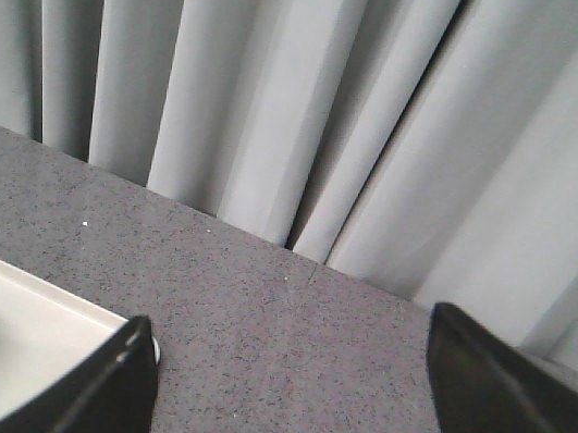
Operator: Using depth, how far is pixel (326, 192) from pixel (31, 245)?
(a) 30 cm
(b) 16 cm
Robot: (a)
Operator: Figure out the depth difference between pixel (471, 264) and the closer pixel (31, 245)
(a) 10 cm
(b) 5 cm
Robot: (a)
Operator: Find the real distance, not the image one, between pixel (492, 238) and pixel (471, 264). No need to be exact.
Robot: 4 cm
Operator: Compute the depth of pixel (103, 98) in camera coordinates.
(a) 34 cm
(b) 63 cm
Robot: (b)
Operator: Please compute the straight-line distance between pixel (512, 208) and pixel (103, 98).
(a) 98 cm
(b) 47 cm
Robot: (b)
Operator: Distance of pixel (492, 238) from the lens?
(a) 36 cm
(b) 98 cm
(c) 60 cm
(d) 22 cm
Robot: (c)
